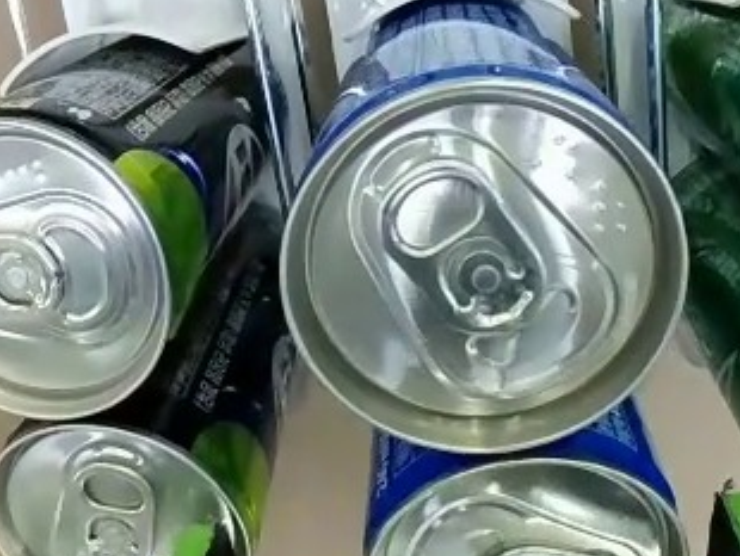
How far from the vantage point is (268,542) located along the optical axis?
0.315 m

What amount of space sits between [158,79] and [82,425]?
0.213 ft

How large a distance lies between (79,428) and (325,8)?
0.437ft

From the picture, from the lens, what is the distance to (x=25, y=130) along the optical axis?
0.397 feet

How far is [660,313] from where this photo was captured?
107mm

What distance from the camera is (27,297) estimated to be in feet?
0.420

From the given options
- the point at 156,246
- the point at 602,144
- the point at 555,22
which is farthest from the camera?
the point at 555,22

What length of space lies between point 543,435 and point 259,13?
0.154 meters

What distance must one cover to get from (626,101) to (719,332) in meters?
0.077

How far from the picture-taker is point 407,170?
103 millimetres

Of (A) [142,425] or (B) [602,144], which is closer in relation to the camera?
(B) [602,144]

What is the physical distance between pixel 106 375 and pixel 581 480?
0.247 ft

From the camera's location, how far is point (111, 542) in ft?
0.496

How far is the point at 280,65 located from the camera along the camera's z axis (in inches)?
9.11

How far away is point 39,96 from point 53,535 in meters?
0.081

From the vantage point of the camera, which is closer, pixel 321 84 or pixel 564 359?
pixel 564 359

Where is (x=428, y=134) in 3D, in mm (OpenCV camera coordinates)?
(7, -17, 102)

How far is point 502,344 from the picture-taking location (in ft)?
0.362

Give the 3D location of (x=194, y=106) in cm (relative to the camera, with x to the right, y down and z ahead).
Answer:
(-3.3, -3.2, 15.8)

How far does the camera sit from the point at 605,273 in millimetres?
105

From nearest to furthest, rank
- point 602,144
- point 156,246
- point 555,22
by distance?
point 602,144, point 156,246, point 555,22

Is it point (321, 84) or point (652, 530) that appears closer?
point (652, 530)

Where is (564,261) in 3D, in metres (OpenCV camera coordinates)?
(0.024, -0.002, 0.105)
